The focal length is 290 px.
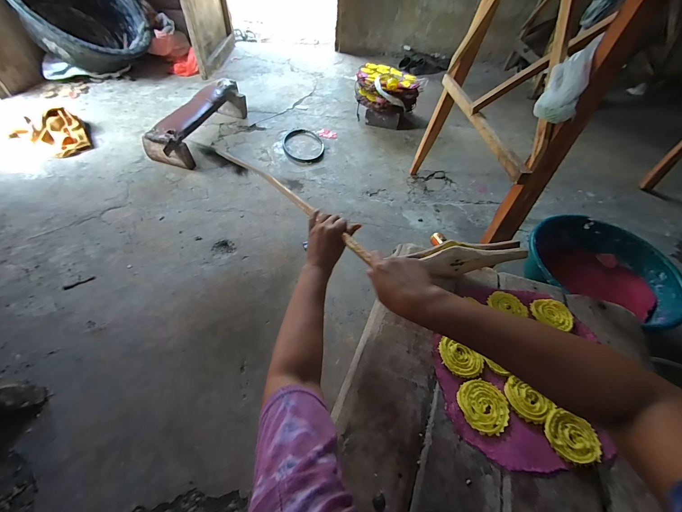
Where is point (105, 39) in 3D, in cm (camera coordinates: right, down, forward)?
(-164.0, -150.2, 200.1)

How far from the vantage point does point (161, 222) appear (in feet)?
3.750

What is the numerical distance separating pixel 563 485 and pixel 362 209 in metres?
1.026

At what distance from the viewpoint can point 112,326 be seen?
843 millimetres

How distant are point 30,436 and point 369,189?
1.323 m

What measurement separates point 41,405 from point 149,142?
1084 mm

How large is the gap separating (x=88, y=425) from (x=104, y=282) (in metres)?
0.448

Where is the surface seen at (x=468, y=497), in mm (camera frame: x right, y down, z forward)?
(176, 334, 398)

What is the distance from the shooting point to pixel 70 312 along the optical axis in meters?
0.870

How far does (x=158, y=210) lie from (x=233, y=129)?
27.52 inches

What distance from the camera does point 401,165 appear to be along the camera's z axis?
4.812ft

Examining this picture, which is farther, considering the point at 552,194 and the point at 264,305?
the point at 552,194

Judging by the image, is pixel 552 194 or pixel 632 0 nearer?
pixel 632 0

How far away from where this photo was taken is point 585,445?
43.3 cm

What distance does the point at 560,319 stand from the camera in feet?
1.895

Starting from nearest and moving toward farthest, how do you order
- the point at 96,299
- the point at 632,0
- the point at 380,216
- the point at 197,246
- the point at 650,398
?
the point at 650,398
the point at 632,0
the point at 96,299
the point at 197,246
the point at 380,216

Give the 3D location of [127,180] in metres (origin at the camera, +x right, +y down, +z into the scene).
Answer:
(-0.956, -0.337, 1.287)

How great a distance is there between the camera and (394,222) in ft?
4.019

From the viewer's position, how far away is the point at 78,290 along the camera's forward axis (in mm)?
914

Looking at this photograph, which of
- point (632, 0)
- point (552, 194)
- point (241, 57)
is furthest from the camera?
point (241, 57)

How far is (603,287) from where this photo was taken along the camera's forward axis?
103.8 centimetres

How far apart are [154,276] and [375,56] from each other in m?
2.474

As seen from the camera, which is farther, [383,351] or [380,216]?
[380,216]
